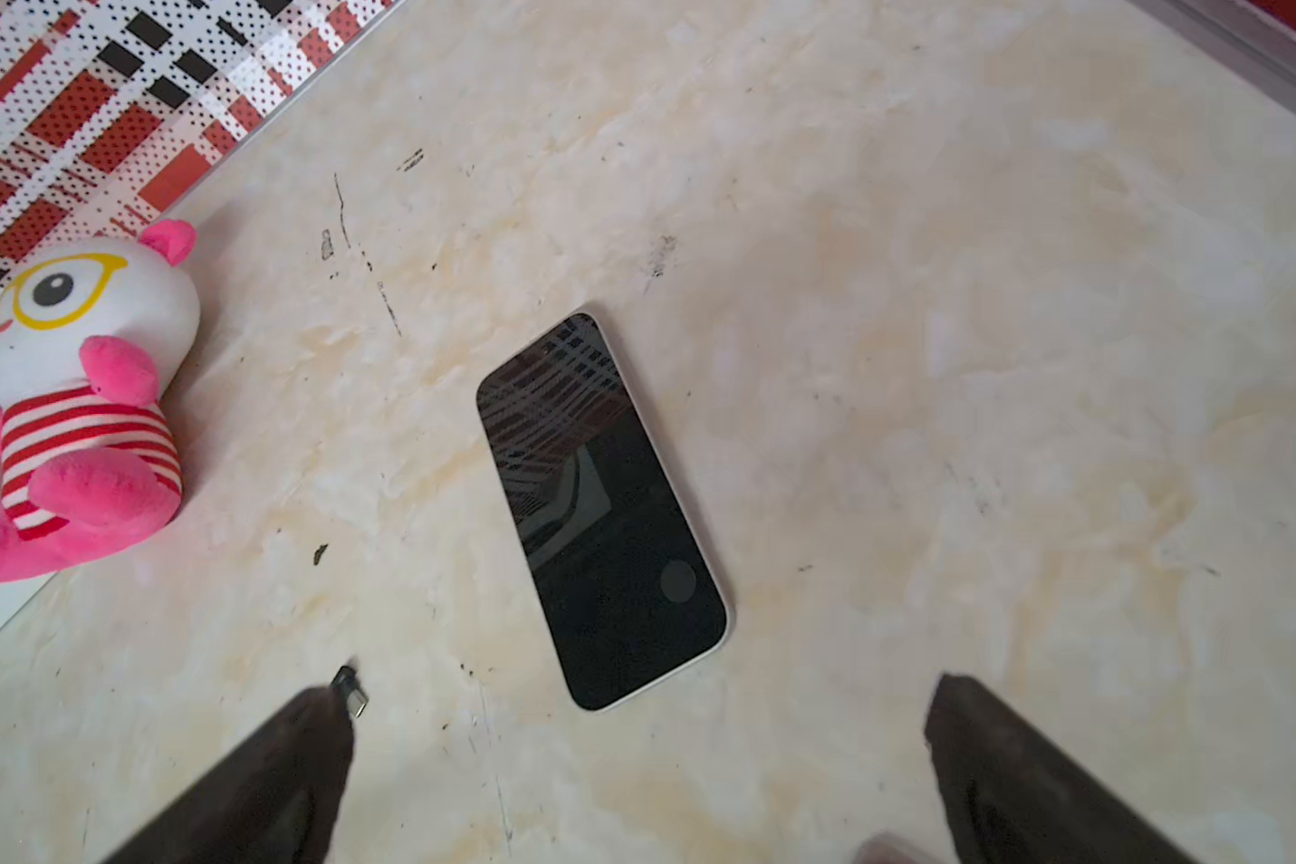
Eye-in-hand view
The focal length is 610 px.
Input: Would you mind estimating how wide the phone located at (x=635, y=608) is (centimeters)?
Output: about 7.1 cm
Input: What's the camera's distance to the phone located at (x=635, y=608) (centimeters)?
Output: about 23.7 cm
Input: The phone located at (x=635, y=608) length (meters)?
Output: about 0.150 m
